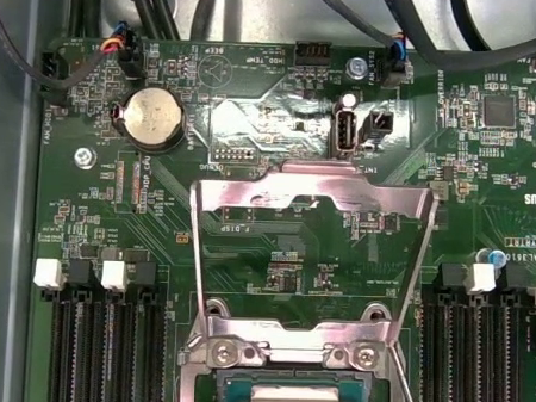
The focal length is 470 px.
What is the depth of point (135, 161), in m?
0.165
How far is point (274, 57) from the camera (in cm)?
16.9
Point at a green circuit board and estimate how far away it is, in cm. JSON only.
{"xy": [469, 134], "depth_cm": 16.8}
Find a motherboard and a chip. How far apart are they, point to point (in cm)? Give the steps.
Motherboard: at (528, 364), depth ≈ 15.3 cm
Chip: at (499, 113), depth ≈ 16.9 cm
Gap across the image ≈ 8.6 cm
Depth gap = 16.9 - 15.3 = 1.6 cm
Distance = √(gap across the image² + depth gap²) = √(8.6² + 1.6²) = 8.7 cm
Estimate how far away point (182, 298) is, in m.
0.161
